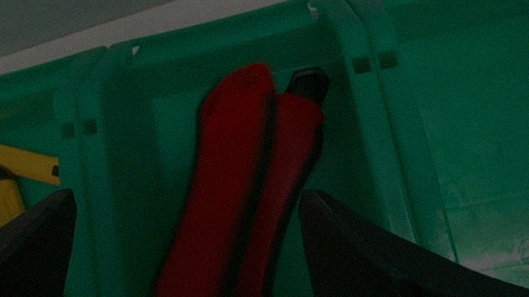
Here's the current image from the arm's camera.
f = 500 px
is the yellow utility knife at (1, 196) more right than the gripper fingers No.
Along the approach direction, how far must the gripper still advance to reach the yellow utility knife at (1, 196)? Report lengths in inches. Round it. 3 inches.
